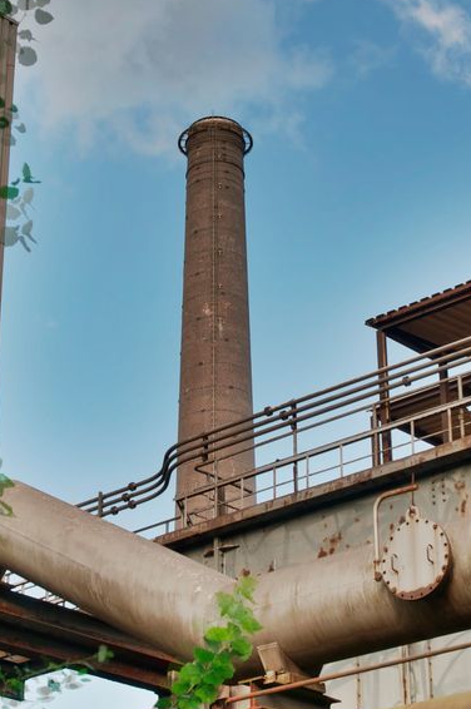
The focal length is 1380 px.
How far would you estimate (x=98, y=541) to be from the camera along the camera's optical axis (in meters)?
10.4

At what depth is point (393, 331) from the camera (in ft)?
71.5

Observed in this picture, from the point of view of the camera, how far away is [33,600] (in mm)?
11569

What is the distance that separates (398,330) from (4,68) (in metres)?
7.29

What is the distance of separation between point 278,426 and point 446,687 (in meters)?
4.54

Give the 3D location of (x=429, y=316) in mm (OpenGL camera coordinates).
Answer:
(2976, 588, -21228)

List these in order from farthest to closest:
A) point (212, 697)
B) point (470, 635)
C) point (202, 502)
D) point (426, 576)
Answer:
point (202, 502) > point (470, 635) > point (426, 576) > point (212, 697)

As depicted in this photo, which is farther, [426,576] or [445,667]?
[445,667]

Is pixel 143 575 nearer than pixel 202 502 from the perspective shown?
Yes

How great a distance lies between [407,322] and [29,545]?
38.1ft

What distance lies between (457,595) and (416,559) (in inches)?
12.4

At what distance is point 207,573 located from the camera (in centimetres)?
977

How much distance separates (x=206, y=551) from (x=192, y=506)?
31.8 feet

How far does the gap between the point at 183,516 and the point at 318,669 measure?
922cm

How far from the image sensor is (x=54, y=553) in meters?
10.7

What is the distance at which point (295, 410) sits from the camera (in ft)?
58.8

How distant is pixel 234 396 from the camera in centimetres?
2889

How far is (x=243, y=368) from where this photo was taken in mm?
29436

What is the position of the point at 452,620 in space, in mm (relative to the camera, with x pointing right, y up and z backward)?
(1279, -1566, -8191)

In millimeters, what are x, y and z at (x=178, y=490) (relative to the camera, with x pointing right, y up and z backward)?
(-1138, -2710, -27651)

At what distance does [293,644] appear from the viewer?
880 centimetres

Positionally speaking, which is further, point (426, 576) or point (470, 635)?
point (470, 635)

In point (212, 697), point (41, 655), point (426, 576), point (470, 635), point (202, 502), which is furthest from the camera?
point (202, 502)
